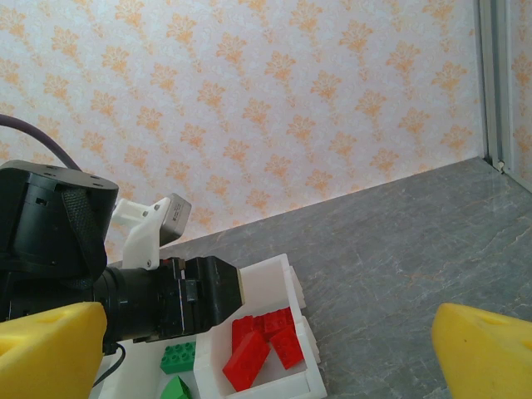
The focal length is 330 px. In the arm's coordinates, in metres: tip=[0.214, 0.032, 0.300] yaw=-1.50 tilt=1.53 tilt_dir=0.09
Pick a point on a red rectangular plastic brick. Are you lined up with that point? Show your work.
Red rectangular plastic brick: pixel (243, 367)
Going straight down, the gripper lands: below the image
Error right in the image ≈ -0.132 m
Error up in the image ≈ 0.171 m
Image right, in the arm's axes = (cos(yaw), sin(yaw)) = (cos(-1.50), sin(-1.50)) = (0.071, -0.997)
Image up, in the arm's axes = (-sin(yaw), cos(yaw)) = (0.997, 0.071)
Move = error right × image right + error up × image up = -0.132 × (0.071, -0.997) + 0.171 × (0.997, 0.071) = (0.161, 0.144) m
Target = tip + move = (0.214, 0.032) + (0.161, 0.144) = (0.375, 0.176) m
Distance to move = √(0.161² + 0.144²) = 0.216 m
Lined up (within 0.02 m)? 0.216 ≥ 0.02, so no
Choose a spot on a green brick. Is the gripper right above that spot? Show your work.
Green brick: pixel (178, 359)
Going straight down, the gripper lands: below the image
Error right in the image ≈ -0.243 m
Error up in the image ≈ 0.222 m
Image right, in the arm's axes = (cos(yaw), sin(yaw)) = (cos(-1.50), sin(-1.50)) = (0.071, -0.997)
Image up, in the arm's axes = (-sin(yaw), cos(yaw)) = (0.997, 0.071)
Move = error right × image right + error up × image up = -0.243 × (0.071, -0.997) + 0.222 × (0.997, 0.071) = (0.204, 0.258) m
Target = tip + move = (0.214, 0.032) + (0.204, 0.258) = (0.418, 0.290) m
Distance to move = √(0.204² + 0.258²) = 0.329 m
Lined up (within 0.02 m)? 0.329 ≥ 0.02, so no
